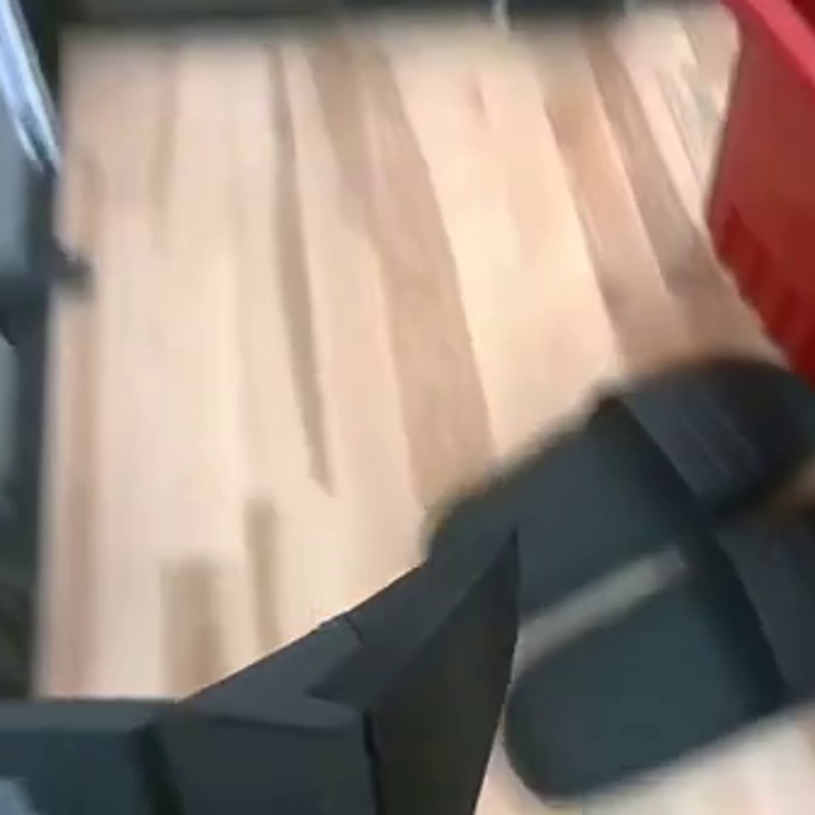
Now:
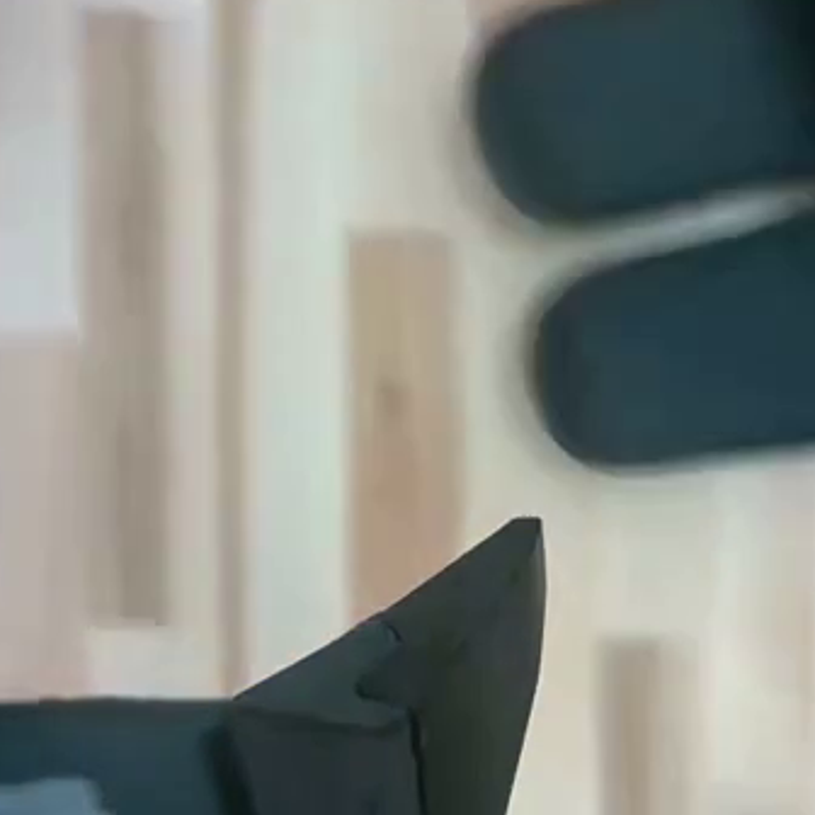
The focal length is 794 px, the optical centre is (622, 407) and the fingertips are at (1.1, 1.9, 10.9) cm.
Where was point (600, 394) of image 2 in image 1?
[563, 741]
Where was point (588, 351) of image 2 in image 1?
[553, 706]
